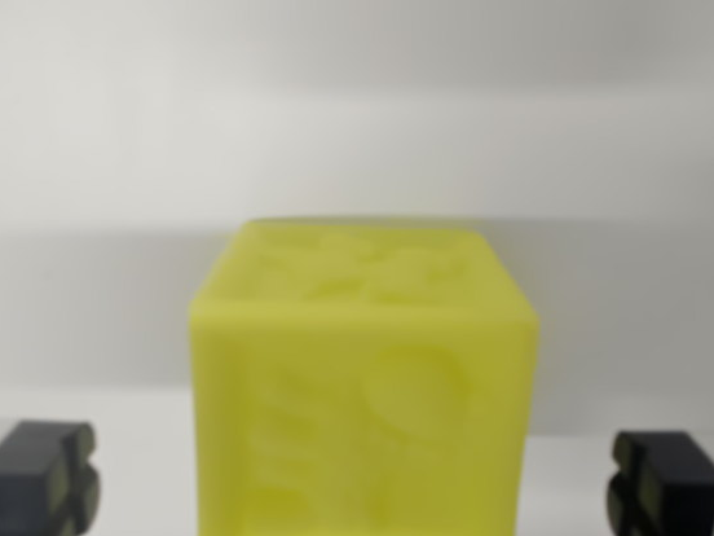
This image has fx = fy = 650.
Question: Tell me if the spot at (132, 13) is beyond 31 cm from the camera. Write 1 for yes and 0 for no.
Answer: 0

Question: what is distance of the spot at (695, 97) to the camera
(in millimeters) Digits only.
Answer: 141

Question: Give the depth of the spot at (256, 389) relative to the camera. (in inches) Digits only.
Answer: 4.2

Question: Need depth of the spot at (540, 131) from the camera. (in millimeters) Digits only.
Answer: 143

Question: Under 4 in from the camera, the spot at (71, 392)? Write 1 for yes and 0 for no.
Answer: 0

